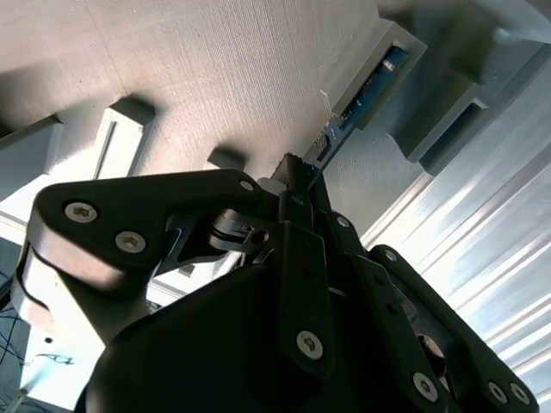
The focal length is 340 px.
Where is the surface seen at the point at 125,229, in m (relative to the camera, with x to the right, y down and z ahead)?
(-0.034, 0.006, 0.078)

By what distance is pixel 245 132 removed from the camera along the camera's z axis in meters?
0.16

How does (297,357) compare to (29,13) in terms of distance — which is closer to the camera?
(297,357)

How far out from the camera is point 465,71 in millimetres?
137

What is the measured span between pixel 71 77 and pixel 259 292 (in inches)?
5.26

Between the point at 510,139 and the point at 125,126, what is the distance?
173mm

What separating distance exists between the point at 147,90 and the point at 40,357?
195.9 centimetres

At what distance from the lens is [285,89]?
145 mm

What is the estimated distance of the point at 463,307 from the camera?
0.697ft

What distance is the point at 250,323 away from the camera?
73 mm

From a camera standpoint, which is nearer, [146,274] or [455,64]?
[146,274]

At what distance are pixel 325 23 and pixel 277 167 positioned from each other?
0.06 metres

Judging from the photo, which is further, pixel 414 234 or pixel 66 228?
pixel 414 234

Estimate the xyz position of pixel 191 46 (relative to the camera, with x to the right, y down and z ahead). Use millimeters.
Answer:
(-34, -65, 139)

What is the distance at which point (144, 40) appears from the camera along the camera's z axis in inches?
5.46

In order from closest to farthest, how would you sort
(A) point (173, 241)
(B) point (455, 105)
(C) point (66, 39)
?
(A) point (173, 241) < (B) point (455, 105) < (C) point (66, 39)

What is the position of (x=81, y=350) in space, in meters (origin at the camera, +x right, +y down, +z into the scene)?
(-0.041, 0.031, 0.072)

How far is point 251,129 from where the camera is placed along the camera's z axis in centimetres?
15.6

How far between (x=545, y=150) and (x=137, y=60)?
0.613 feet

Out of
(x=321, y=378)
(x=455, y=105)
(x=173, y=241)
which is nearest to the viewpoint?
(x=321, y=378)

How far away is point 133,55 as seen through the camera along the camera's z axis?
0.14 metres

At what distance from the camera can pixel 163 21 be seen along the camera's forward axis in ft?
0.44

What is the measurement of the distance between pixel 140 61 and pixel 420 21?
0.11 m
